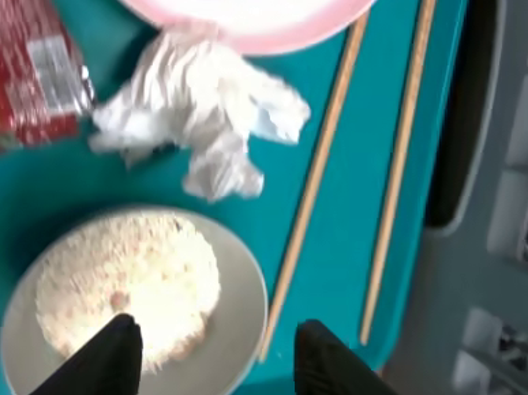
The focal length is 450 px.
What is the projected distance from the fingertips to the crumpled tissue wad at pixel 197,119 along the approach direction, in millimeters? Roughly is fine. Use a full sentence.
The axial distance from the jaws to the crumpled tissue wad at pixel 197,119 is 90 millimeters.
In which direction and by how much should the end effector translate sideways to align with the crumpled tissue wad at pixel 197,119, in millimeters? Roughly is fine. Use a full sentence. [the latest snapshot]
Seen from the wrist camera, the crumpled tissue wad at pixel 197,119 is offset from the fingertips by 8 millimeters to the left.
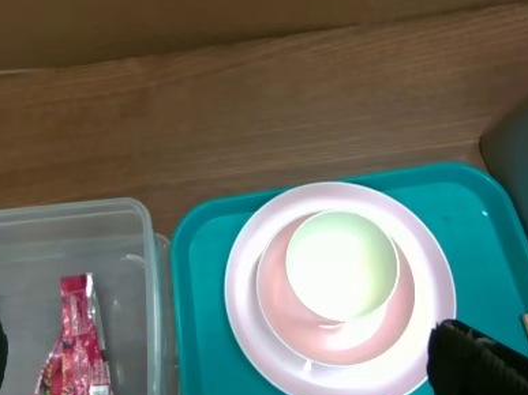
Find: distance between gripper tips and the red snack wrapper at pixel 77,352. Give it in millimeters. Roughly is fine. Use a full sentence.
The gap between the jaw tips and the red snack wrapper at pixel 77,352 is about 313 millimeters.
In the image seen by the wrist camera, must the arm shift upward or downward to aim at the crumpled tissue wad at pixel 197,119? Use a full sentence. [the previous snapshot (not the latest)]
In my own camera frame, to point at the crumpled tissue wad at pixel 197,119 I have to go up.
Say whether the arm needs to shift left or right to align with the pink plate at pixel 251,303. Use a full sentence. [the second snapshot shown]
Aligning the TCP with the pink plate at pixel 251,303 requires a shift to the right.
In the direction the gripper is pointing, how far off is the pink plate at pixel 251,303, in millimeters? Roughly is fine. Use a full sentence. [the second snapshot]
Along the gripper's pointing direction, the pink plate at pixel 251,303 lies ahead of the fingertips by 217 millimeters.
